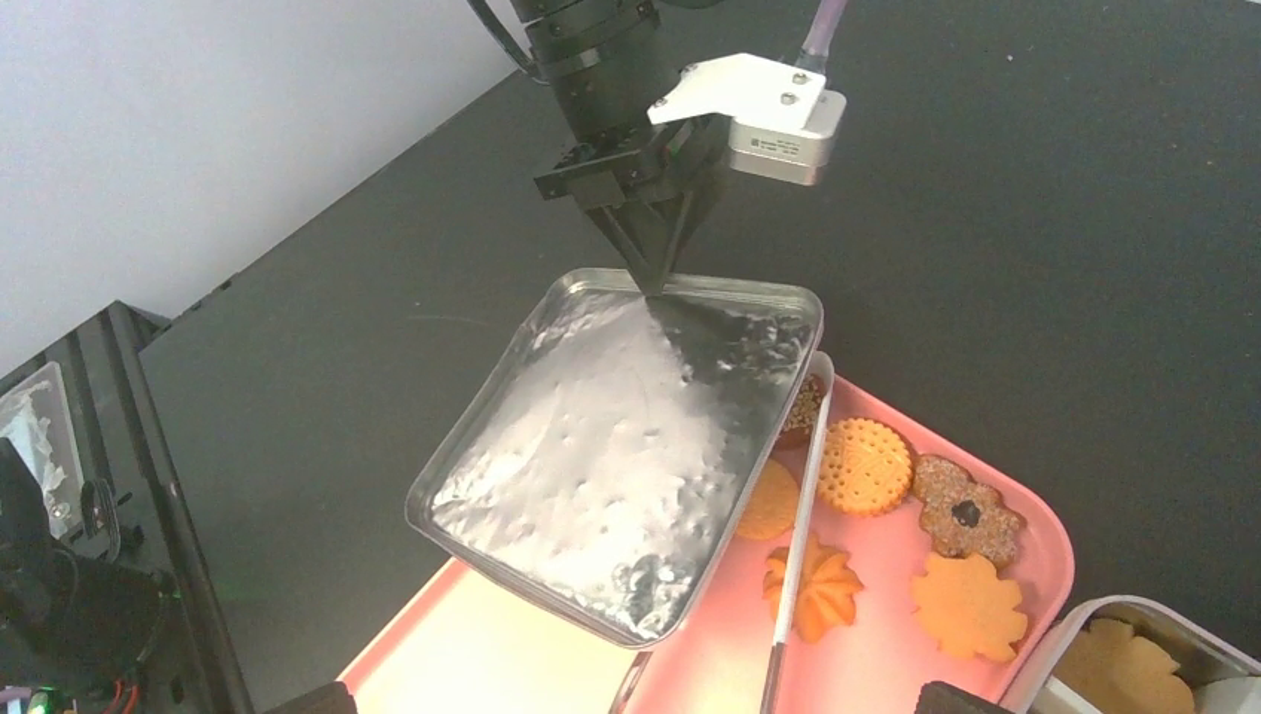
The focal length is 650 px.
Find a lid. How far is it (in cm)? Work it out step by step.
Position in the image: (580, 491)
Opposite edges: (527, 598), (688, 277)
Size in the image = √((688 − 527)² + (598 − 277)²) = 359 px
True size ≈ 18.4 cm
Distance from the camera = focal length × true size / size in the image = 650 × 18.4 / 359 = 33.3 cm
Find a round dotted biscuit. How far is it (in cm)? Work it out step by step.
Position in the image: (864, 472)
Opposite edges: (858, 515), (876, 423)
Size in the image = √((876 − 858)² + (515 − 423)²) = 94 px
True size ≈ 4.6 cm
Distance from the camera = focal length × true size / size in the image = 650 × 4.6 / 94 = 31.8 cm
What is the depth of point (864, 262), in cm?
37.5
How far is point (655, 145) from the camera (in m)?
0.264
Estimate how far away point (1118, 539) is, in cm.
27.0
